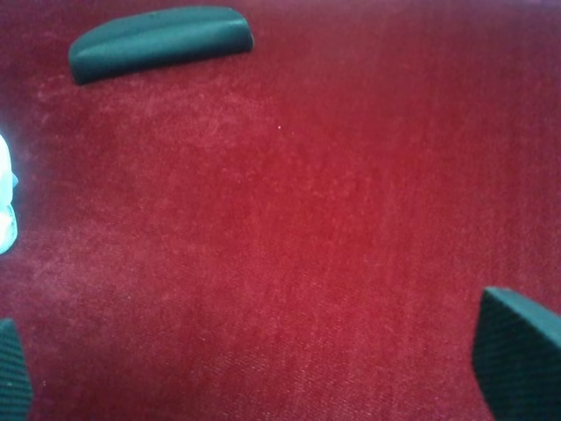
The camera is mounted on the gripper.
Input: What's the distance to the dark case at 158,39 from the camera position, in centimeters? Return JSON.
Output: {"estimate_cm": 52.9}
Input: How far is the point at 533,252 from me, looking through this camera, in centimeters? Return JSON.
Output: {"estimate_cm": 42.4}
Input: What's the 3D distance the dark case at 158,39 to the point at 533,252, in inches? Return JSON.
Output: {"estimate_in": 15.4}
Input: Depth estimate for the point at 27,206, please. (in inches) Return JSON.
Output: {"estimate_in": 18.0}
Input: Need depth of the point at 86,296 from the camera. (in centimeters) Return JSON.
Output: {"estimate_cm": 41.1}
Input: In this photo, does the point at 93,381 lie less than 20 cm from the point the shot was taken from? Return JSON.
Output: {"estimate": false}
